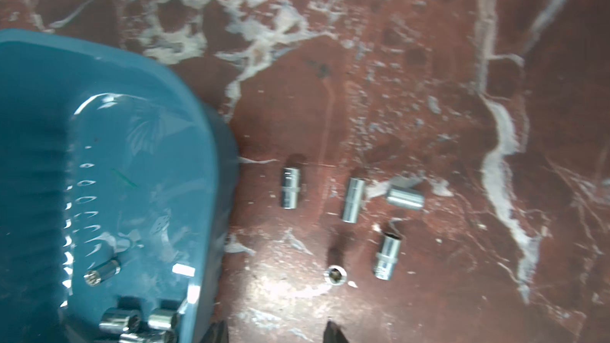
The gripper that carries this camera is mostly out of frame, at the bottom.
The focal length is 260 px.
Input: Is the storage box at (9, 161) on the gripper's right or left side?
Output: left
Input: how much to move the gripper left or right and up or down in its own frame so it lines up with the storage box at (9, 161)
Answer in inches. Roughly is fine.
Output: left by 7in, up by 1in
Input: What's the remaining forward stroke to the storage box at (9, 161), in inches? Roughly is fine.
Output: 4in
